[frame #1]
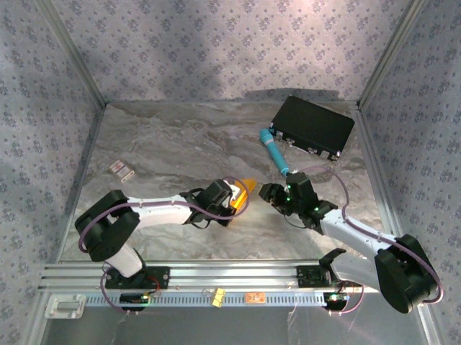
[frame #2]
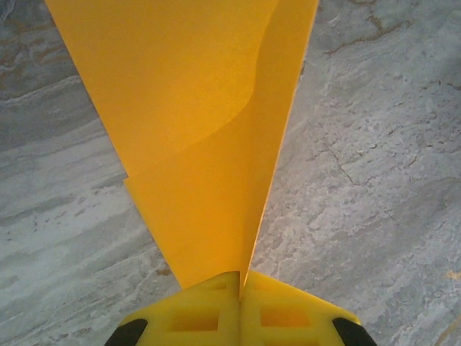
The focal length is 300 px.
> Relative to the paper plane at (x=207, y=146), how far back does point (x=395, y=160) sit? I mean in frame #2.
23 mm.
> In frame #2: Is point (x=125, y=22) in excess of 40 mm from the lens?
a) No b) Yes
b
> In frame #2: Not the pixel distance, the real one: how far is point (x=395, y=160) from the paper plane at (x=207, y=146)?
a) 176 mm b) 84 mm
b
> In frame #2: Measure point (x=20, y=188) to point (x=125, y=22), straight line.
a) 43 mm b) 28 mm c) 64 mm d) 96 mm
c
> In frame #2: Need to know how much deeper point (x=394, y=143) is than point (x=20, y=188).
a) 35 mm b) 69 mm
a
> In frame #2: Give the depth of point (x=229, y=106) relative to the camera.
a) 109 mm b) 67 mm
a
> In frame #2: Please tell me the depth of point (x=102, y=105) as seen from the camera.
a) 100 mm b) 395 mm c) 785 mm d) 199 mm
a
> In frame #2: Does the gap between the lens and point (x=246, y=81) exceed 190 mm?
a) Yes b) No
b
